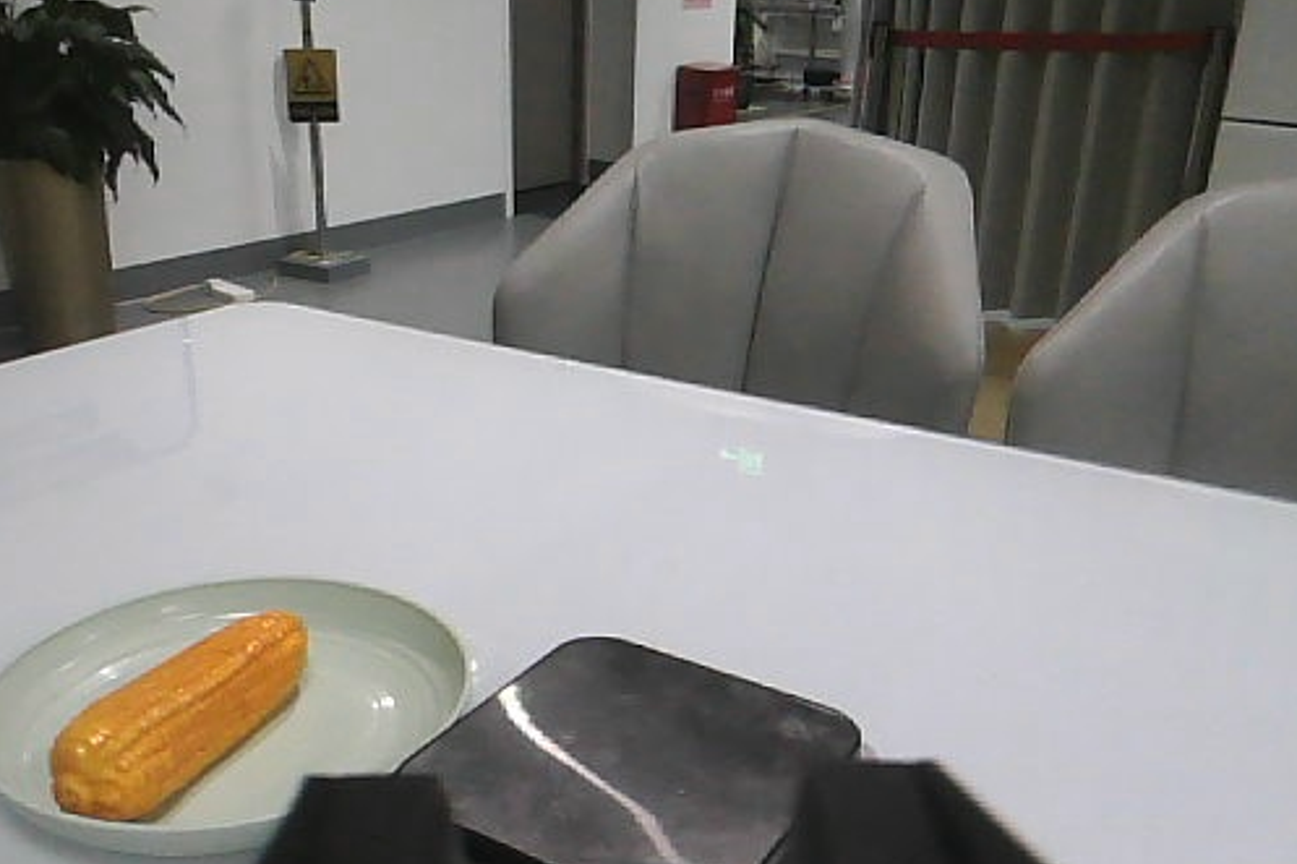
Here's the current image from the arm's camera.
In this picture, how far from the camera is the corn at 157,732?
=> That's 48.0 cm.
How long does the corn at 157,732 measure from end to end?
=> It's about 12.7 cm long.
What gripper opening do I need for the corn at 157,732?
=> Looks like 4.3 cm.
